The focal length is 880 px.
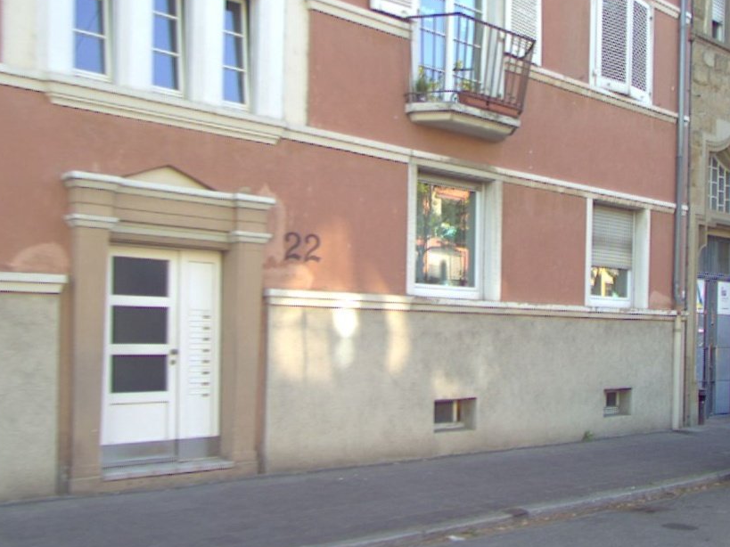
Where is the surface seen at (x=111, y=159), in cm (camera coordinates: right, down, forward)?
(-232, -100, 815)

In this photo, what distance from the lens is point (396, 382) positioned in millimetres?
10343

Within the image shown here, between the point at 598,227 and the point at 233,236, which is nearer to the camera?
the point at 233,236

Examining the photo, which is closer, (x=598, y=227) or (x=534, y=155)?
(x=534, y=155)

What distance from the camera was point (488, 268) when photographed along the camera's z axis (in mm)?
11713

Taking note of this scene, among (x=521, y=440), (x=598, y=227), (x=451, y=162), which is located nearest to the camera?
(x=451, y=162)

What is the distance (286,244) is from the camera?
9437mm

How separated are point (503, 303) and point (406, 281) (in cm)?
167

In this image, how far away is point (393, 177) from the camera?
34.4 ft

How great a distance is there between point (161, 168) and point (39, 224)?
1375mm

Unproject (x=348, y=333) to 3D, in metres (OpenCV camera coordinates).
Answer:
(-0.19, 0.65, 9.91)

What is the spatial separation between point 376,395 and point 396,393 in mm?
331

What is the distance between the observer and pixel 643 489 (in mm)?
9071

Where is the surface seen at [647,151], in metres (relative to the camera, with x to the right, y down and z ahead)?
(4.41, -1.82, 14.08)

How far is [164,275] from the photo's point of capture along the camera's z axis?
28.7ft

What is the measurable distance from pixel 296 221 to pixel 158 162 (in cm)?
169

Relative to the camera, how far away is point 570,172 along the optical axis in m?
12.7

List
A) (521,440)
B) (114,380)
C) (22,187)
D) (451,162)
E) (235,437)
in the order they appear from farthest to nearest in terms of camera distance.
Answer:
(521,440)
(451,162)
(114,380)
(235,437)
(22,187)

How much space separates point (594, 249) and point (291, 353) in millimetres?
5668

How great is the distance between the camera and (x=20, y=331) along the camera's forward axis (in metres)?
7.50

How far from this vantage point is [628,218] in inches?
552

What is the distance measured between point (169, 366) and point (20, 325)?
1.58 m

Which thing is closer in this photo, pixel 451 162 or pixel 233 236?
pixel 233 236
